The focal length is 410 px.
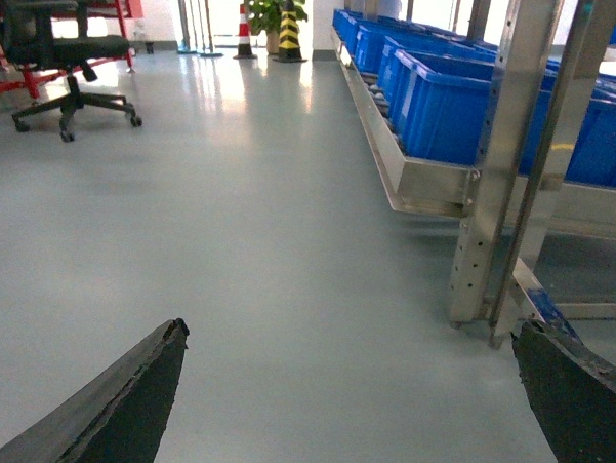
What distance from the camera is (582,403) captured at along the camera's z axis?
0.076 m

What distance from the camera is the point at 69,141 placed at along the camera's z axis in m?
2.048

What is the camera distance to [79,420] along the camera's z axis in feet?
0.226

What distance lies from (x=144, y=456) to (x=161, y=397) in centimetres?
1.2

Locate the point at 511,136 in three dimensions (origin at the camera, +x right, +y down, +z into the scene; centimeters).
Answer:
(34.0, -15.9, 68.5)

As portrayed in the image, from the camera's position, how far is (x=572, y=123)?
0.616 meters

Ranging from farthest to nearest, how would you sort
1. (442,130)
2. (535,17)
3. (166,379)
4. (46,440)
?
(442,130) > (535,17) > (166,379) > (46,440)

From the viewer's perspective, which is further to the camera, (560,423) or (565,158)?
(565,158)

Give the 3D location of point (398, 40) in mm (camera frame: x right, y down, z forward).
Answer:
(313, -666, 1438)

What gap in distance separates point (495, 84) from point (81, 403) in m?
0.738

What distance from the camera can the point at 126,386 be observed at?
0.254 feet

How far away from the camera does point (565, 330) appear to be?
0.631 metres

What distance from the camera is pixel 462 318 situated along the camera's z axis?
2.942 feet

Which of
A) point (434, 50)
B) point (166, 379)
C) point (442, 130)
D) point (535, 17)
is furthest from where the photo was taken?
point (434, 50)

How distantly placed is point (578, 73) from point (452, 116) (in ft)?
0.726

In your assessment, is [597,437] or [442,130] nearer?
[597,437]

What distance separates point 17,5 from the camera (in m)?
1.802

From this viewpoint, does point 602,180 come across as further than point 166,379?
Yes

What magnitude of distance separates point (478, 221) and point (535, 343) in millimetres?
725

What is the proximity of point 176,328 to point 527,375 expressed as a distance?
0.272 feet

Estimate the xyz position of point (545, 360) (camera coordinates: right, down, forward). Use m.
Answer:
(0.050, 0.027, 0.085)

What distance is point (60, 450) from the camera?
6.3 centimetres

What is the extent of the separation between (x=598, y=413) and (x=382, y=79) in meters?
1.407
